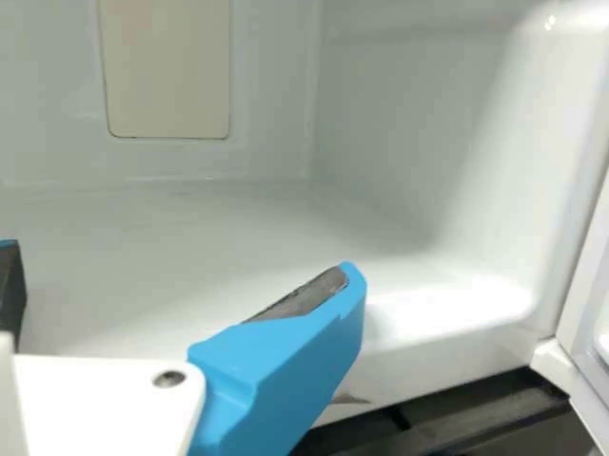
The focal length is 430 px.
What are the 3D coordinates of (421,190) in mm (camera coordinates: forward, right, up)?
(283, 77, 24)

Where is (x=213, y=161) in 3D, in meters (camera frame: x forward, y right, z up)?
(0.407, -0.086, 0.062)

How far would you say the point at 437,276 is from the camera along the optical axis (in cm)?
23.7

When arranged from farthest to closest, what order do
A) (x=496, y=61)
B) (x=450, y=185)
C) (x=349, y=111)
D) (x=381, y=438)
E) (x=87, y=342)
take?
(x=349, y=111) → (x=450, y=185) → (x=496, y=61) → (x=381, y=438) → (x=87, y=342)

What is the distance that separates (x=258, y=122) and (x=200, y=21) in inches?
3.82

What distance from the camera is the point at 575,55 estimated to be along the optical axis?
18.1 cm

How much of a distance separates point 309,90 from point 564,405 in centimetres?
32.2

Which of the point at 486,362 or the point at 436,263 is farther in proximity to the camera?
the point at 436,263

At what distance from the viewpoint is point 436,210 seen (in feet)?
0.885

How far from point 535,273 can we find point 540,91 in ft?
0.277

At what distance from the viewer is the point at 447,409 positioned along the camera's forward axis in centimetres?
20.4

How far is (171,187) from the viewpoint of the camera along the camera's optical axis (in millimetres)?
366

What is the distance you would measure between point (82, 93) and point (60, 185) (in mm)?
76

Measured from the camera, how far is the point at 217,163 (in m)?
0.409

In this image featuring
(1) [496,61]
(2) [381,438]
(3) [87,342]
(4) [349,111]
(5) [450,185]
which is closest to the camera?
(3) [87,342]

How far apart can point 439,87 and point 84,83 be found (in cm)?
26.5

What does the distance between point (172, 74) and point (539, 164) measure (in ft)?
0.963

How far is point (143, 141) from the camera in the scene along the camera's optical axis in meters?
0.369

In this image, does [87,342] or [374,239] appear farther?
[374,239]

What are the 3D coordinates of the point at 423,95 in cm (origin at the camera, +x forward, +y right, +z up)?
(27.4, 7.6, 8.4)

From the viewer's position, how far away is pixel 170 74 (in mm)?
365

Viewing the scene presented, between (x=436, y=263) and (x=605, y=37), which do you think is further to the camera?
(x=436, y=263)

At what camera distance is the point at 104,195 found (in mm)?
329
